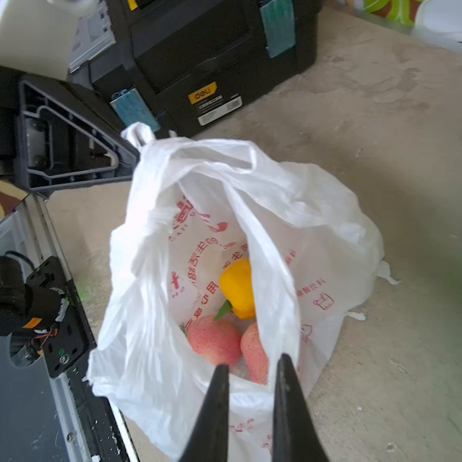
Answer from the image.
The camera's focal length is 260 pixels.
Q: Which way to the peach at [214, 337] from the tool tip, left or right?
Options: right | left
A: left
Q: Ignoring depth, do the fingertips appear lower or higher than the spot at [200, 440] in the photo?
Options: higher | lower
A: higher
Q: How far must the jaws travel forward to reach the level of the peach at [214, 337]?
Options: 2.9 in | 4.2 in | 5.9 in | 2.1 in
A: 5.9 in
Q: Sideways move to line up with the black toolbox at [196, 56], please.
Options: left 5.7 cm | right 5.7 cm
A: left 5.7 cm
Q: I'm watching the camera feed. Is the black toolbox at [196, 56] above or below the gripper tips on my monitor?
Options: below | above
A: above
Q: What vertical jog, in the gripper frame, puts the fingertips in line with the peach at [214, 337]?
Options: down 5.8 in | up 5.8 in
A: down 5.8 in
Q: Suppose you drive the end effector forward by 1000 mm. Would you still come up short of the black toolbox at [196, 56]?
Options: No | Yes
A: No
